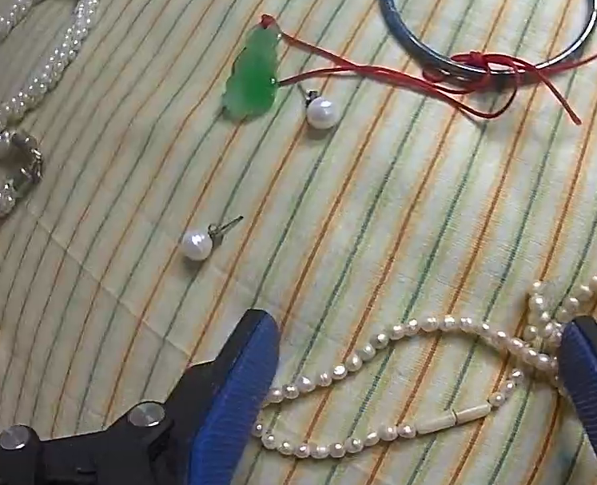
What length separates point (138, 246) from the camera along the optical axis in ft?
0.466

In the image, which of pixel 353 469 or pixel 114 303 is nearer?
pixel 353 469

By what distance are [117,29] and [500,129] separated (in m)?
0.140

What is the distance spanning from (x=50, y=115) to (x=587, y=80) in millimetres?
182

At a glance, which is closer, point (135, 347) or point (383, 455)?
point (383, 455)

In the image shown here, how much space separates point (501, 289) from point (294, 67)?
0.086m

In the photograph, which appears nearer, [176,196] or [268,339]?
[268,339]

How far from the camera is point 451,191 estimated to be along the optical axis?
0.398 feet

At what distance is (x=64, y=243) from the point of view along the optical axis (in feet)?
0.492

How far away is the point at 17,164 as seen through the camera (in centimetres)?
16.2

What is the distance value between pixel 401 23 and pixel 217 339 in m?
0.104

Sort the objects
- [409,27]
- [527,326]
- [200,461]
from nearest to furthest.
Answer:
[200,461]
[527,326]
[409,27]

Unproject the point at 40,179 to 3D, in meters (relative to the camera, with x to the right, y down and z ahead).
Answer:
(-0.094, -0.019, 0.158)

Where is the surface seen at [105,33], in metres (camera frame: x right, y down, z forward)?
(-0.077, -0.074, 0.165)

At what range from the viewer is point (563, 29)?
12.2cm

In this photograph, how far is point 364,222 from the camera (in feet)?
0.412

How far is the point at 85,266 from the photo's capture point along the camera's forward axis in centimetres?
14.6

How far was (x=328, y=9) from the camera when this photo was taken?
5.59 inches

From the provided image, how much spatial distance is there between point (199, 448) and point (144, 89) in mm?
118

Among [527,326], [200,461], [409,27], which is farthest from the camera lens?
[409,27]

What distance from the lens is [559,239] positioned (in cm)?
11.2

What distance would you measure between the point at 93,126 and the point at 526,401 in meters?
0.155

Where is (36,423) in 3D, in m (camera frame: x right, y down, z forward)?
(-0.092, 0.062, 0.143)
